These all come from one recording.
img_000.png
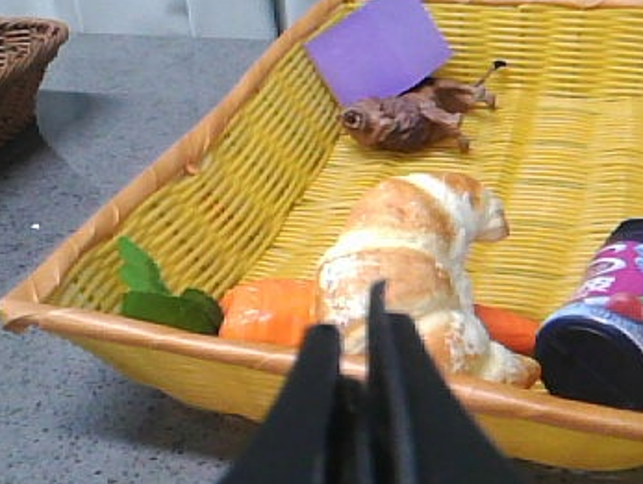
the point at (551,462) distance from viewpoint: 33.8 centimeters.
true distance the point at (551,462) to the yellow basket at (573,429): 4.9 centimeters.
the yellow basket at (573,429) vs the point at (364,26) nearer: The yellow basket at (573,429).
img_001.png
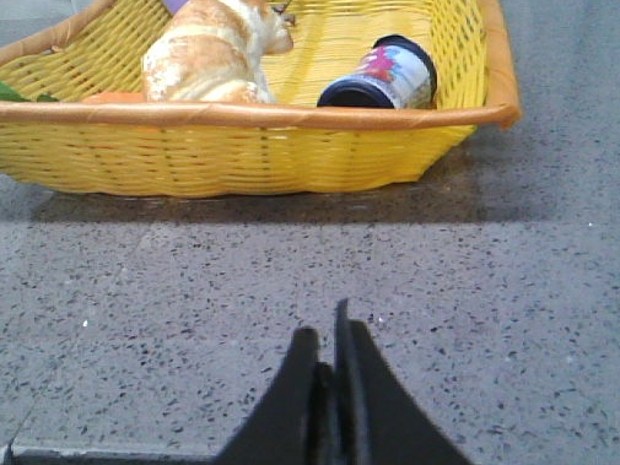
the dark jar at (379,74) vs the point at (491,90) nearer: The point at (491,90).
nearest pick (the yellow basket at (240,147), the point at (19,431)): The point at (19,431).
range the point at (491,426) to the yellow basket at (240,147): 15.5 centimeters.
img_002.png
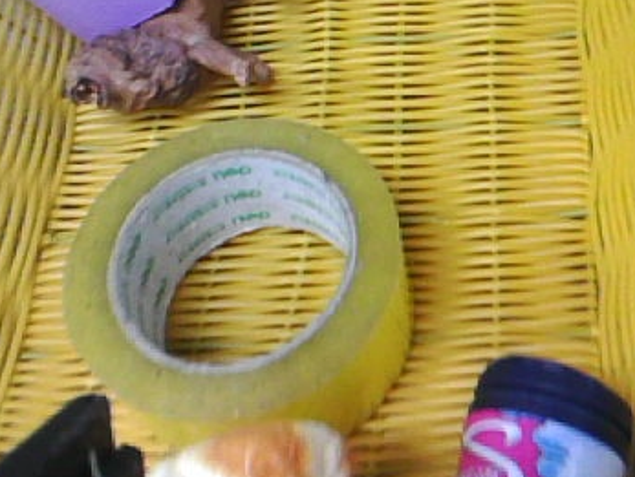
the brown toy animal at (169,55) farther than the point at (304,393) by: 9.5 centimeters.
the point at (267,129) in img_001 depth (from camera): 25.8 centimeters.
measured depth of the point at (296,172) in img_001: 28.7 centimeters.
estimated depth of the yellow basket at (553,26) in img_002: 36.9 centimeters.
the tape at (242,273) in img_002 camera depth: 34.8 centimeters.
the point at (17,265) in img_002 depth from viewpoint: 35.4 centimeters.
